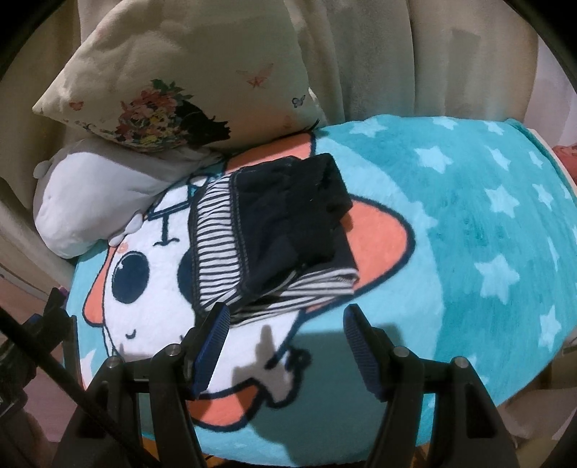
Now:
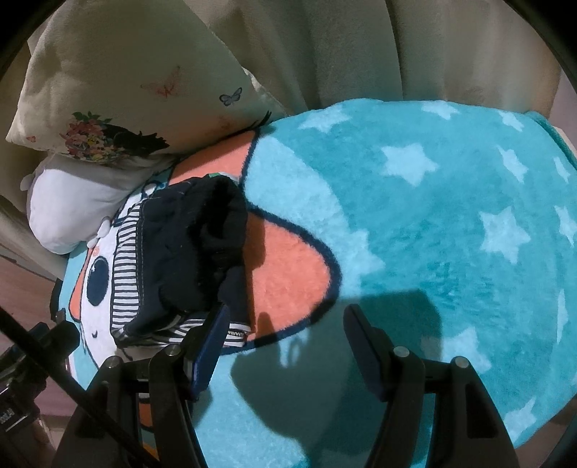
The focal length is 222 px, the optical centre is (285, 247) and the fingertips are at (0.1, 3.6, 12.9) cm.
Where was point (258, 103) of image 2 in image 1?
[313, 110]
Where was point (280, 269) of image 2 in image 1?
[369, 229]
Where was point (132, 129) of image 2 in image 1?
[207, 112]
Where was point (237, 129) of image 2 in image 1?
[293, 130]
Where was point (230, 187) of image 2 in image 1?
[332, 162]
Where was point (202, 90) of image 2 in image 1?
[282, 89]
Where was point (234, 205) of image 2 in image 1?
[334, 178]
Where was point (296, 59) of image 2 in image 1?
[345, 80]
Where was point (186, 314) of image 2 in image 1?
[302, 269]
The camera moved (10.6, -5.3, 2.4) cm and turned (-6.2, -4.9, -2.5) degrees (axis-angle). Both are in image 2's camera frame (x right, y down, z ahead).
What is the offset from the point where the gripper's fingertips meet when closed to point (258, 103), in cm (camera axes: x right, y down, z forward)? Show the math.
In image 1: (313, 110)
Lens distortion: too large to triangulate
Estimated depth ≈ 22.5 cm
Right of the camera ≈ -3.3 cm
Down from the camera ≈ -17.4 cm
Offset = (right, down, depth) - fingertips = (-3.3, -17.4, 22.5) - (0.1, 3.6, 12.9) = (-3.4, -21.0, 9.6) cm
Between the fingers? no
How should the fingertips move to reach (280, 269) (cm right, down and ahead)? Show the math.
In image 1: (369, 229)
Lens distortion: small
Corrected for the turn = (369, 229) rotated by (6.2, 4.9, 2.5) degrees = (394, 208)
Disparity in x = 394 - 280 = 114 px
Pixels from centre = 394 - 285 = 109 px
Depth = (focal length · move right - pixels from centre · move ahead) / disparity = (222 · 10.6 - 109 · 2.4) / 114 = (2353.2 - 261.6) / 114 = 2091.6 / 114 = 18.3 cm
Right of the camera = (x - centre x) · depth / focal length = (280 - 285) · 18.3 / 222 = -0.4 cm
Down from the camera = (y - centre y) · depth / focal length = (269 - 247) · 18.3 / 222 = 1.8 cm
Offset = (right, down, depth) - fingertips = (-0.4, 1.8, 18.3) - (0.1, 3.6, 12.9) = (-0.5, -1.8, 5.4) cm
Between the fingers? no
